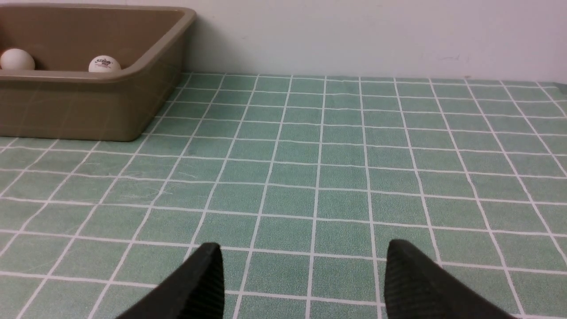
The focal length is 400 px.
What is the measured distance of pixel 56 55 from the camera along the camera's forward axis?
565 millimetres

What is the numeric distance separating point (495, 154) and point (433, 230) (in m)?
0.143

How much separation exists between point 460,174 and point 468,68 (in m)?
0.232

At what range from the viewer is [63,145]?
1.410 feet

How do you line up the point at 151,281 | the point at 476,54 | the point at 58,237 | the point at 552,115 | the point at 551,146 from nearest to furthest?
the point at 151,281 → the point at 58,237 → the point at 551,146 → the point at 552,115 → the point at 476,54

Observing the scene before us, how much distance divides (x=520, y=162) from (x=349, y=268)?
22.9 centimetres

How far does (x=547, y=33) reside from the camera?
1.701 feet

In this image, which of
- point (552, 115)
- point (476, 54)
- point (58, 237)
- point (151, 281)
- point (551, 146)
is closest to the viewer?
point (151, 281)

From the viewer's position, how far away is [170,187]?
37.6 centimetres

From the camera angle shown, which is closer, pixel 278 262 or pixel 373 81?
pixel 278 262

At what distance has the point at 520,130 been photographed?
1.500 feet

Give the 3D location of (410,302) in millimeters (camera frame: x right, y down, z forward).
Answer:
(29, 33, 98)

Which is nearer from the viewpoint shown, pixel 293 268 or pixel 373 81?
pixel 293 268

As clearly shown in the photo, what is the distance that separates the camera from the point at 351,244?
31.9 cm

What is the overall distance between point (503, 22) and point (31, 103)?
55.3 cm

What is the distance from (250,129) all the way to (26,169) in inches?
8.91

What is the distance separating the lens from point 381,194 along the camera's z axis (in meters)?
0.368

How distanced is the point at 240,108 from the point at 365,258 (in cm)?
26.5

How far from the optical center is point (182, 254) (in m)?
0.312

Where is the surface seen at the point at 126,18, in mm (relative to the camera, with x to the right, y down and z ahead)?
(-219, -196, 534)

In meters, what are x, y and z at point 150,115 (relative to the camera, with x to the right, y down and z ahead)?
(-0.161, -0.058, 0.457)

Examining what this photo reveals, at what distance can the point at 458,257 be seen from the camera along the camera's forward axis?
309mm

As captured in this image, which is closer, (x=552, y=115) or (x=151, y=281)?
(x=151, y=281)
